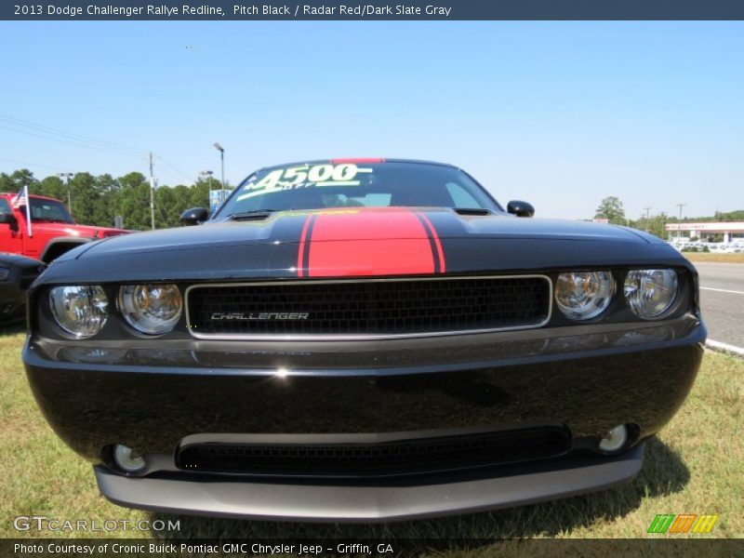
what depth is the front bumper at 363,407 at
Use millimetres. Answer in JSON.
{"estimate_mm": 1602}
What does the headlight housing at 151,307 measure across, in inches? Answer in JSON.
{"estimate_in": 6.7}
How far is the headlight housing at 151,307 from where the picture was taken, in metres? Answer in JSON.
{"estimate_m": 1.695}
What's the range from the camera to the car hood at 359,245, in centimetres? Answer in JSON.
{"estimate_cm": 165.7}
